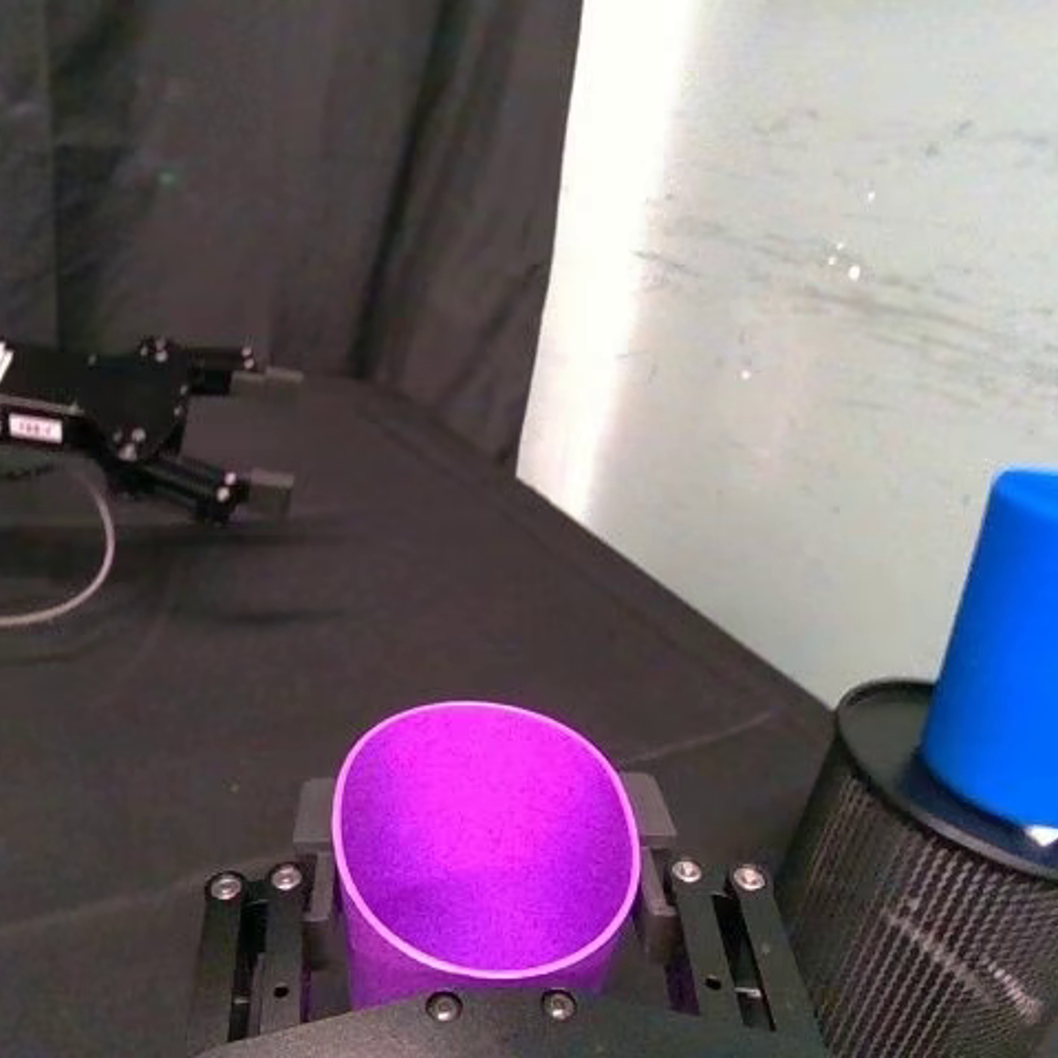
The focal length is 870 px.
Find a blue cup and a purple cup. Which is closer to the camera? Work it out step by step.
Blue cup: pixel (1021, 739), depth ≈ 21.8 cm
Purple cup: pixel (488, 854), depth ≈ 17.3 cm
Depths: 17.3 < 21.8
Closer: purple cup
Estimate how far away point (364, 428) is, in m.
0.752
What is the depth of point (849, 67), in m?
0.710
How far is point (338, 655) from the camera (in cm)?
43.1
